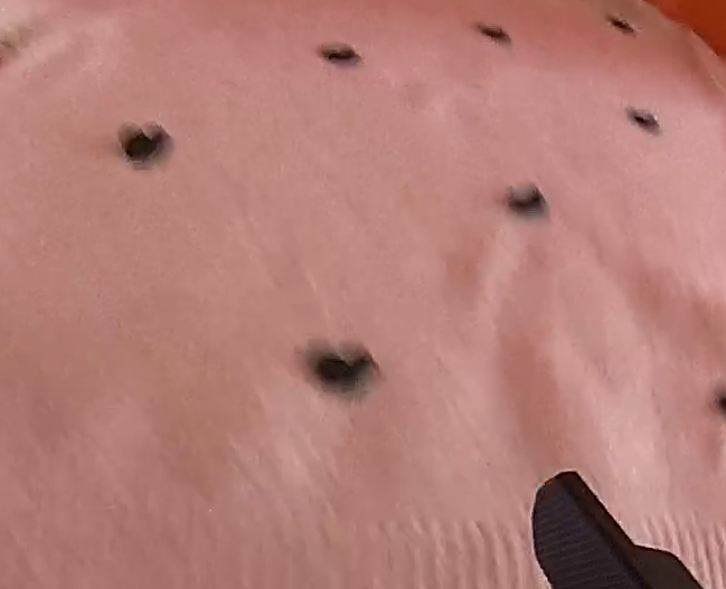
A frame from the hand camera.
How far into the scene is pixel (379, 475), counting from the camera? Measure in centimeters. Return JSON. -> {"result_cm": 20.6}
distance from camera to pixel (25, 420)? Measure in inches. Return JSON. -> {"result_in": 7.5}
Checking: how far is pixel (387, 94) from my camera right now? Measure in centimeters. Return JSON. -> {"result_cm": 36.7}
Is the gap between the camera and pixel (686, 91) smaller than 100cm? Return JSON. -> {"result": true}
